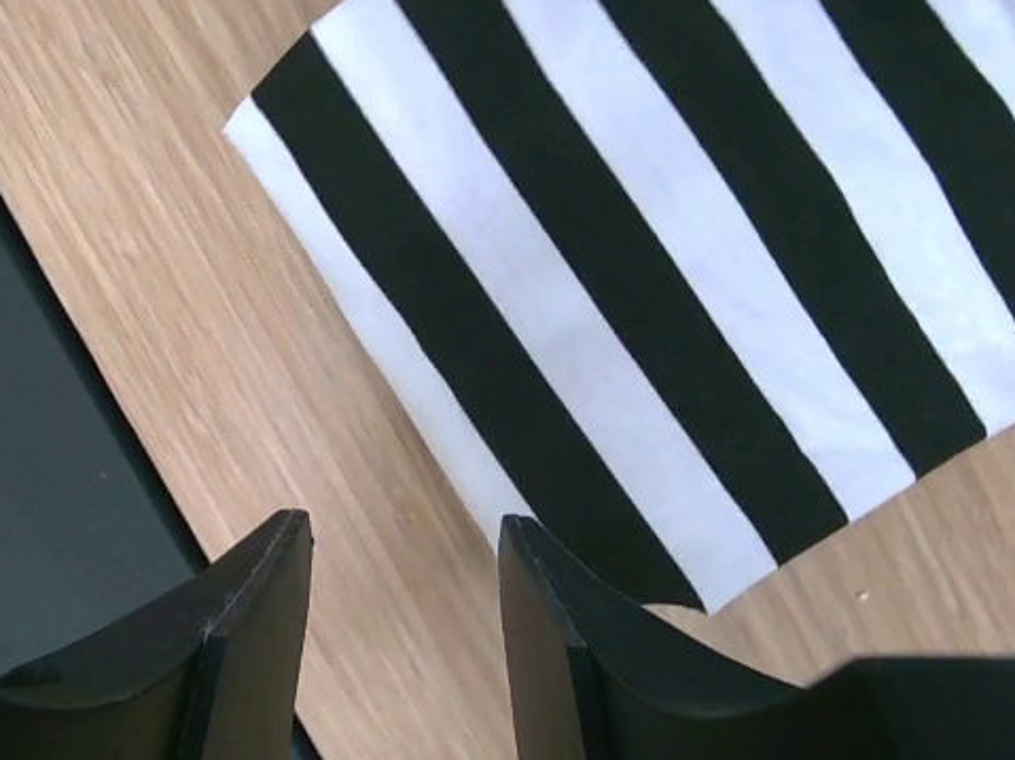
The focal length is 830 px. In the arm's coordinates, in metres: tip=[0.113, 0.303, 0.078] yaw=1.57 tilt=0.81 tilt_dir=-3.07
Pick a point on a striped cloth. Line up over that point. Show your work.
Striped cloth: pixel (696, 223)
Spot straight below the gripper: (420, 487)
Error right in the image ≈ 0.066 m
Error up in the image ≈ 0.067 m
Image right, in the arm's axes = (cos(yaw), sin(yaw)) = (cos(1.57), sin(1.57)) = (0.001, 1.000)
Image up, in the arm's axes = (-sin(yaw), cos(yaw)) = (-1.000, 0.001)
Move = error right × image right + error up × image up = 0.066 × (0.001, 1.000) + 0.067 × (-1.000, 0.001) = (-0.067, 0.066) m
Target = tip + move = (0.113, 0.303) + (-0.067, 0.066) = (0.046, 0.369) m
Distance to move = √((-0.067)² + 0.066²) = 0.094 m
Already lined up (within 0.02 m)? 0.094 ≥ 0.02, so no
